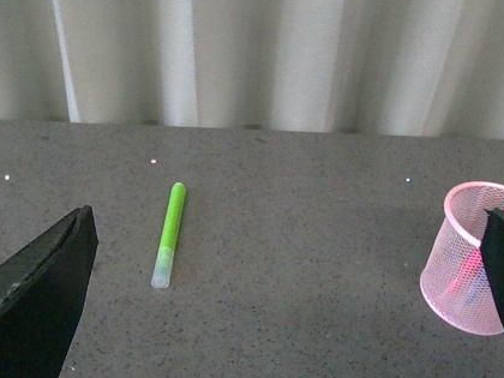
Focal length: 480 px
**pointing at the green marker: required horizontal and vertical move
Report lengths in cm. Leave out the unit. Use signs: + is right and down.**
[-7.8, 25.5]

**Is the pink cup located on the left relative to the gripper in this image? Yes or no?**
no

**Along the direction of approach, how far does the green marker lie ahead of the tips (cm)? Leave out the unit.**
27.5

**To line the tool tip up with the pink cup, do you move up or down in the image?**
down

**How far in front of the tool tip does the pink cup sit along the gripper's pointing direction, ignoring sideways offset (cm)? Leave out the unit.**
19.2

